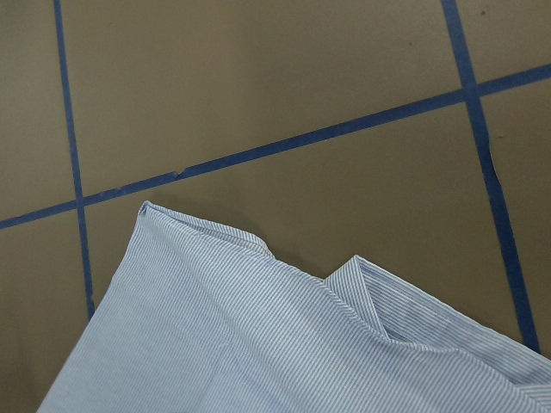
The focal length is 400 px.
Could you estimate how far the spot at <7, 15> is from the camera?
I'd say 49.7 centimetres.
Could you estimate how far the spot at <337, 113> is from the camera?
I'd say 32.9 centimetres.
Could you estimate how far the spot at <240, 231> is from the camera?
I'd say 34.5 centimetres.
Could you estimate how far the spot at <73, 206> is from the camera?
I'd say 42.9 centimetres.
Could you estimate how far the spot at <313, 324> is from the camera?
I'd say 30.6 centimetres.
